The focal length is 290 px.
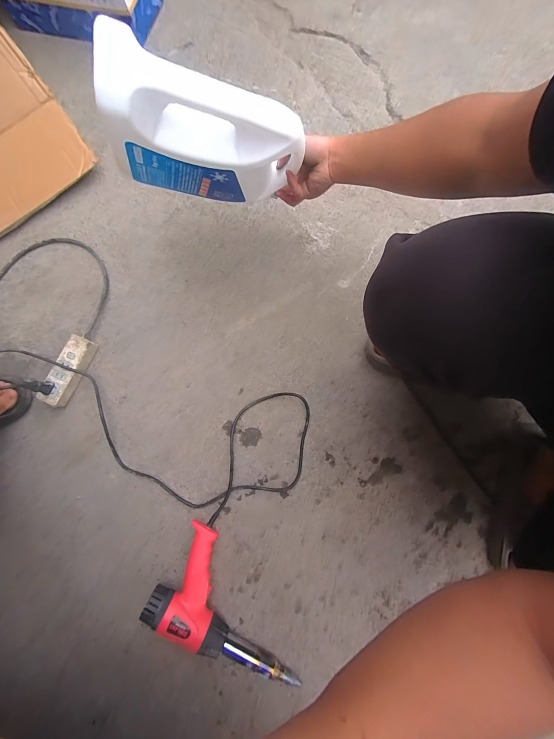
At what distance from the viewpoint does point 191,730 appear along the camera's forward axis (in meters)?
0.455

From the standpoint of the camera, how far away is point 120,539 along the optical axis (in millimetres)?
569

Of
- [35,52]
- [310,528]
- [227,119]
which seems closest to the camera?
[227,119]

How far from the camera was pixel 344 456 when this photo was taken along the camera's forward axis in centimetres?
58.8

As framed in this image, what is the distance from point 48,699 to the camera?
0.476 meters

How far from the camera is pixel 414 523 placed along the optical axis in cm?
55.9

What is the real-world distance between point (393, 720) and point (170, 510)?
0.482m

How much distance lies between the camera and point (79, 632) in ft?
1.704

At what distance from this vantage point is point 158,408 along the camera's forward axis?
0.621 metres

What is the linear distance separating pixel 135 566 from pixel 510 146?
0.827 meters

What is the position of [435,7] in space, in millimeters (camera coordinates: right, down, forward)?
(500, -1143, 918)

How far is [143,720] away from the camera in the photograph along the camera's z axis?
0.452 m

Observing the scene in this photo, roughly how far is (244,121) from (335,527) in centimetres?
67.2

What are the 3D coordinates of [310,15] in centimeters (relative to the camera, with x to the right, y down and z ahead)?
(10.3, -107.8, 88.5)

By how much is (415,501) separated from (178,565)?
0.476m

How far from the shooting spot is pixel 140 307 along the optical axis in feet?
2.189

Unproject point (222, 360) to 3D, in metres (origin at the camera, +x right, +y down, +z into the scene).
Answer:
(-0.119, -0.019, 0.640)

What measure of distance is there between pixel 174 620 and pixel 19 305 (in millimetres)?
736

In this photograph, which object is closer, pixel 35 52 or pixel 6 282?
pixel 6 282

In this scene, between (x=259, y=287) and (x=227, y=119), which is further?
(x=259, y=287)

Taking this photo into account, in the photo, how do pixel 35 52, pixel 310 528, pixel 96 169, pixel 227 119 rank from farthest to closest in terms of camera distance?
pixel 35 52 > pixel 96 169 > pixel 310 528 > pixel 227 119

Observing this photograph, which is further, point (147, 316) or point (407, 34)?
point (407, 34)

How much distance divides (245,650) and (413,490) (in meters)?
0.409
